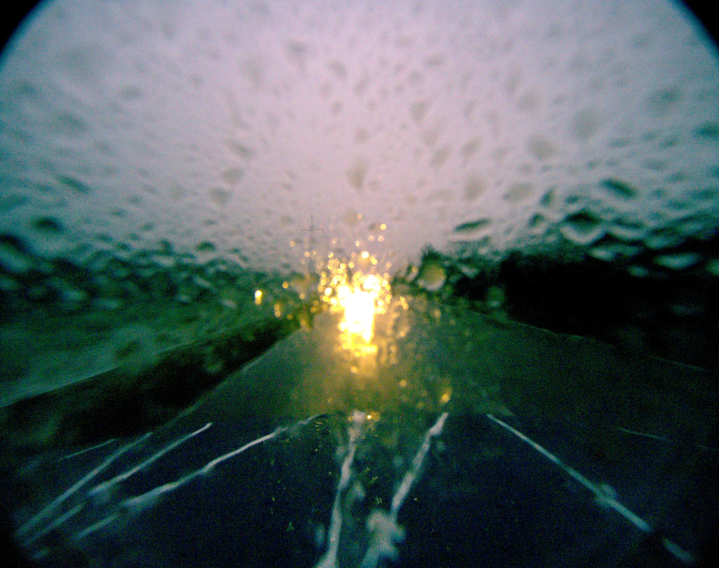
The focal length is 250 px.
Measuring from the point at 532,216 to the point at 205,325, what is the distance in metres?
32.7

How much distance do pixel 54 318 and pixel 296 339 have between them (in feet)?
205

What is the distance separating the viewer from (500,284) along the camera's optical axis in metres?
19.8

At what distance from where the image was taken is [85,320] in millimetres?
37868

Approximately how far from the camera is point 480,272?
92.5 ft

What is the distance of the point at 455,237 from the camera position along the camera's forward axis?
3092 centimetres

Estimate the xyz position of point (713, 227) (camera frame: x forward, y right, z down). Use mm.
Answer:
(9743, 13611, -2281)

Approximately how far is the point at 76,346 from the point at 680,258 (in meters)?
36.7

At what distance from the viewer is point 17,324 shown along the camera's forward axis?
38.5 metres

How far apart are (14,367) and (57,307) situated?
78.7 metres

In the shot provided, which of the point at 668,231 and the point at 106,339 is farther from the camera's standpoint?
the point at 106,339

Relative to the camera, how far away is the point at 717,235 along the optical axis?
8386mm

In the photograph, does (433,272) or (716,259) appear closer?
(716,259)

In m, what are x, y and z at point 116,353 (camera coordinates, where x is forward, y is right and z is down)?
(17.68, -17.15, 4.64)

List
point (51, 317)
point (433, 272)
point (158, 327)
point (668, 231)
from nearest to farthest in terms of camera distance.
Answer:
point (668, 231), point (158, 327), point (433, 272), point (51, 317)

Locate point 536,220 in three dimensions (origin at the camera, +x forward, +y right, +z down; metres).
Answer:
(16.26, 11.33, -4.28)

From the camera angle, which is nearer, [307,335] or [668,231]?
[307,335]

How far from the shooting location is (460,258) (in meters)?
32.7

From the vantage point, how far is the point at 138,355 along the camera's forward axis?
17.0m

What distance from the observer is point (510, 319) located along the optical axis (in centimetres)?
1055

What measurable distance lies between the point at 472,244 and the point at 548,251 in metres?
14.3

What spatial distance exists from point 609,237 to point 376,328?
1228 cm

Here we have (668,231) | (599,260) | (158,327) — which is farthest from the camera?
(158,327)
